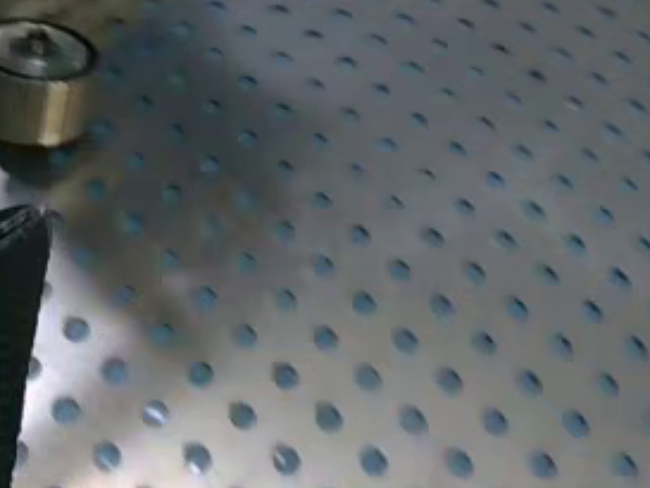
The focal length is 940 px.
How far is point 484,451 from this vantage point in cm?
23.3

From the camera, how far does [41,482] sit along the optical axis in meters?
0.209

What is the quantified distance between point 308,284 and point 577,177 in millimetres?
92

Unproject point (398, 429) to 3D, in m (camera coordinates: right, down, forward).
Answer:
(0.017, 0.044, 0.232)

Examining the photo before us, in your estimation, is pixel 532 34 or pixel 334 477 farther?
pixel 532 34

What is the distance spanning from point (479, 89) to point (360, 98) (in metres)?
0.039

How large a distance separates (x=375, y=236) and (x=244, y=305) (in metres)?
0.042

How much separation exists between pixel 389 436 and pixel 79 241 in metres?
0.091

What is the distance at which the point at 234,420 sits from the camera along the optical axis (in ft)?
0.738

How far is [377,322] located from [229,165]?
0.060 meters

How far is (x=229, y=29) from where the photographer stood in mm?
285

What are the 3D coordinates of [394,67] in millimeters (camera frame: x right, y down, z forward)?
(21, -55, 290)

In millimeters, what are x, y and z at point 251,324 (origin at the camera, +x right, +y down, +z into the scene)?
(-19, 20, 237)

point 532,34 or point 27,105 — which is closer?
point 27,105

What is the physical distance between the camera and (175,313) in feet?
0.770

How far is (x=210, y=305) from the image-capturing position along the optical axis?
238 mm

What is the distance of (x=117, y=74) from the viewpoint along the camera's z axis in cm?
27.0

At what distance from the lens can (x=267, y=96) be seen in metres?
0.275

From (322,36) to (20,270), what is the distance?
0.213 metres

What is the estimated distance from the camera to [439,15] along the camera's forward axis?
30.6 cm
